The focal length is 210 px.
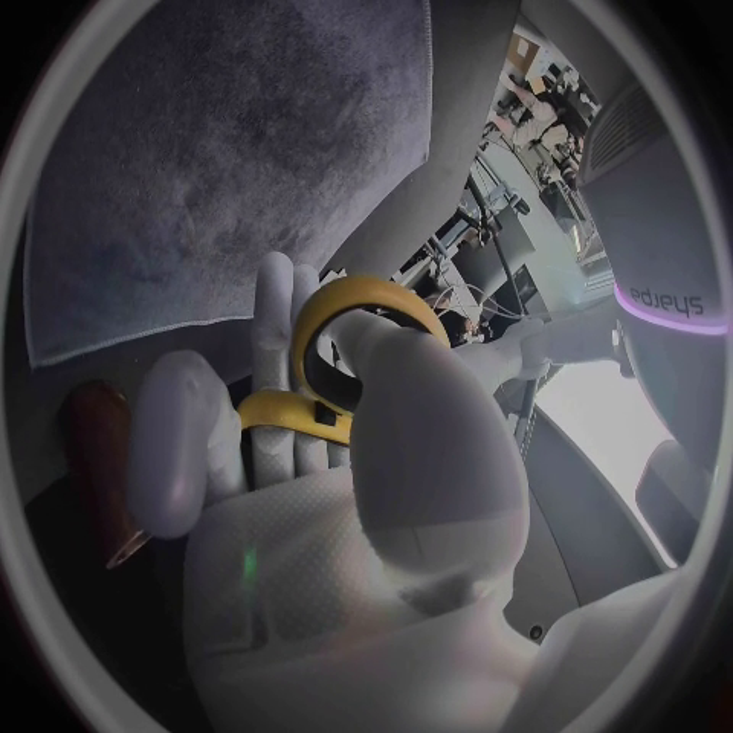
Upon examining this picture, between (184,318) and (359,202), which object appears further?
(359,202)

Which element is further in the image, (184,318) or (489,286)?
(489,286)

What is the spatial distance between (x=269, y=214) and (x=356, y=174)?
0.099 m

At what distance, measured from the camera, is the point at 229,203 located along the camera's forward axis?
110 millimetres

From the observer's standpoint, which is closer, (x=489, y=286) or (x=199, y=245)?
(x=199, y=245)

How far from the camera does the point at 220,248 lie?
13.1 cm

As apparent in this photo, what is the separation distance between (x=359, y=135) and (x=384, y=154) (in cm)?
5.3

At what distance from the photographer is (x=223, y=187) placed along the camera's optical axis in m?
0.096

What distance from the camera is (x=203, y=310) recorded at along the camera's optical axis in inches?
6.44

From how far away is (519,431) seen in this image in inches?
23.01

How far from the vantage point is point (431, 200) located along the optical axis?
37.4 centimetres

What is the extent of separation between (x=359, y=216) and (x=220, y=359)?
253 millimetres

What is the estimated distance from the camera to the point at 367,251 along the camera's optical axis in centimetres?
36.4

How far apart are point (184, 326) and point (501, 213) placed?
1.678 meters

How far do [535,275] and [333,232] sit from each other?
3.157 metres

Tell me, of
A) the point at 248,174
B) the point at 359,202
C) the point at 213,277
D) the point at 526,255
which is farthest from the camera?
the point at 526,255

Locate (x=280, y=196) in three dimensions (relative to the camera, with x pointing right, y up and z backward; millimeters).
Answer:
(-67, 111, -139)

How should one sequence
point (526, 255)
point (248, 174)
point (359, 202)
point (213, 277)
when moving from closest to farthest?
point (248, 174) < point (213, 277) < point (359, 202) < point (526, 255)

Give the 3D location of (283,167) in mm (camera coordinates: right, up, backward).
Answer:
(-58, 118, -119)

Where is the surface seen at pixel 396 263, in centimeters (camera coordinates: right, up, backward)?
(10.4, 24.5, -58.2)

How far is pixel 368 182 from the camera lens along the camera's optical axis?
8.03 inches

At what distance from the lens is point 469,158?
0.991ft

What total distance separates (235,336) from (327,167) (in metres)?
0.206
